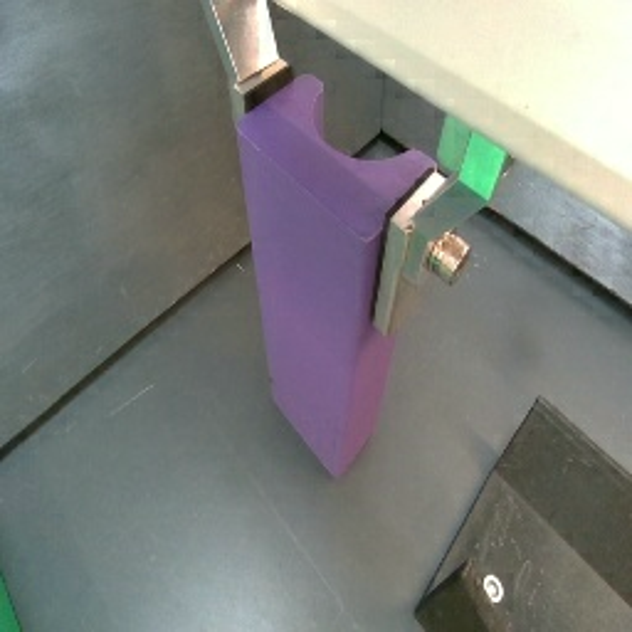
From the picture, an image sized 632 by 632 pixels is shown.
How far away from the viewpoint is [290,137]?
12.5cm

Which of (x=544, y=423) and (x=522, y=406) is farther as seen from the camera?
(x=522, y=406)

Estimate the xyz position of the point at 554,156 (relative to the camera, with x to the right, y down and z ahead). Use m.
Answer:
(0.041, -0.020, 0.064)

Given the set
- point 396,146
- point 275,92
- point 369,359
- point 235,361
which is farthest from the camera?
point 396,146

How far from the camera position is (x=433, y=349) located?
0.267 m

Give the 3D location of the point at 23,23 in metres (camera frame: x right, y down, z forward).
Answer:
(-0.167, -0.128, 0.224)

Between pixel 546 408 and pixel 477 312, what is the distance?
0.085 metres

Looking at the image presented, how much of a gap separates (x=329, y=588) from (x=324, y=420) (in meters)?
0.067

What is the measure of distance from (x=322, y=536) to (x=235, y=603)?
0.051 m

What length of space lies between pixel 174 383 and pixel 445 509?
0.582ft

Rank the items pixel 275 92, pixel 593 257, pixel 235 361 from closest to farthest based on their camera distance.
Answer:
1. pixel 275 92
2. pixel 235 361
3. pixel 593 257

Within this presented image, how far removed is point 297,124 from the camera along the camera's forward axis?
0.128 metres

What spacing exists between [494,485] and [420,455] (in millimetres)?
42

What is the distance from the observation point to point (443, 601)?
15.7 cm

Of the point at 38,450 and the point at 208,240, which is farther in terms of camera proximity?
the point at 208,240

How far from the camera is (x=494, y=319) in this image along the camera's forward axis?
0.278 m

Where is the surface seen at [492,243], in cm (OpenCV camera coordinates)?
(15.0, -4.5, 31.3)

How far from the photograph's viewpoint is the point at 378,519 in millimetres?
215

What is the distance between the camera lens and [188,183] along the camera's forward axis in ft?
0.905

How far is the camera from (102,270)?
24.9 cm

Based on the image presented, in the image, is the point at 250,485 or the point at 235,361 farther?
the point at 235,361

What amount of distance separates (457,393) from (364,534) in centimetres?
9.4

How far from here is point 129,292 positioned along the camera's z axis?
0.258 m
